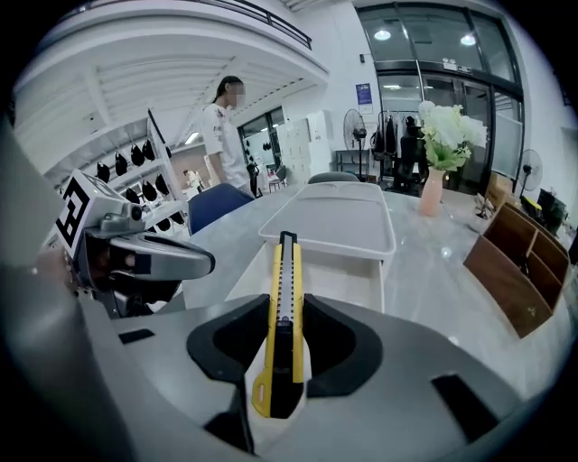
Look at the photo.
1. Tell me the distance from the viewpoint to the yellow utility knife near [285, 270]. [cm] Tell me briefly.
The yellow utility knife near [285, 270] has a depth from the camera of 11.5 cm.
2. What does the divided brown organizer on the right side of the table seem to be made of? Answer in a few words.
Wood or brown leather
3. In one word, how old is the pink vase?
Unknown
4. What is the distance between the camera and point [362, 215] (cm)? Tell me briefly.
From the viewpoint of this photo, point [362, 215] is 20.7 cm away.
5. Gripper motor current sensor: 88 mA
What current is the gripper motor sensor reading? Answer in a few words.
88 mA
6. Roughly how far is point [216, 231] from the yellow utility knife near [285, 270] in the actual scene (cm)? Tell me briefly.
A string stretched from point [216, 231] to the yellow utility knife near [285, 270] would measure 42.3 cm.
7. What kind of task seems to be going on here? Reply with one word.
Tidying
